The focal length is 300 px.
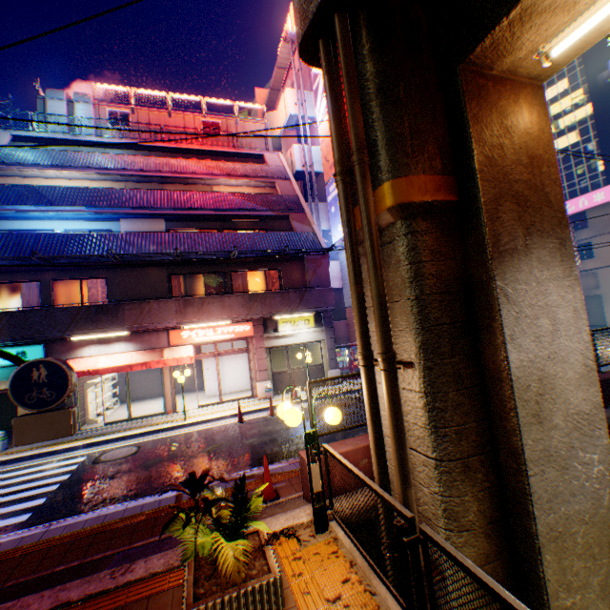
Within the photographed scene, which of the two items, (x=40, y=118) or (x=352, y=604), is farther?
(x=40, y=118)

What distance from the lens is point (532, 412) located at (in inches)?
139

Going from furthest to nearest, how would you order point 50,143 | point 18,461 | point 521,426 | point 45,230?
point 50,143, point 45,230, point 18,461, point 521,426

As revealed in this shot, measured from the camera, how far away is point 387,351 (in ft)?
12.6

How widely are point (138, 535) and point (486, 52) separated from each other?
9.08 metres

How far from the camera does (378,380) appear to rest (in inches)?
183

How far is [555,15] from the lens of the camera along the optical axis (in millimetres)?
3262

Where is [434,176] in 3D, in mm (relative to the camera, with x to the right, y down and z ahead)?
(1637, -1625, 3865)

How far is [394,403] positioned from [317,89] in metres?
25.3

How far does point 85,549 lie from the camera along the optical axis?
17.5ft

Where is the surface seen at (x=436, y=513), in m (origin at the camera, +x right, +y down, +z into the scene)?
(1.59, 2.53, 3.71)

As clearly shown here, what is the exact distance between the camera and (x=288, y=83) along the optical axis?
2694cm

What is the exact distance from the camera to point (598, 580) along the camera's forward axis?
11.7ft

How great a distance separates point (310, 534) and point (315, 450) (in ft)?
3.89

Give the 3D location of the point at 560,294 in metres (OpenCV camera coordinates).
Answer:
(3.28, -0.13, 3.91)

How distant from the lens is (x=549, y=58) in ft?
12.0

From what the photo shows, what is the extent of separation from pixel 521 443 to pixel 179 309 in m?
13.5

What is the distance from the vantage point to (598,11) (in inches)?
128

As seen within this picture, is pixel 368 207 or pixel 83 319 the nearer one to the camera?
pixel 368 207

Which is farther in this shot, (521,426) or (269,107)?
(269,107)

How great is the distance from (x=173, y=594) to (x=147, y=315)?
453 inches

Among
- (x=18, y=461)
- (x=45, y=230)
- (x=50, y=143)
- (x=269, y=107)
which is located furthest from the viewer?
(x=269, y=107)

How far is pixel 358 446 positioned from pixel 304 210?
1583 cm
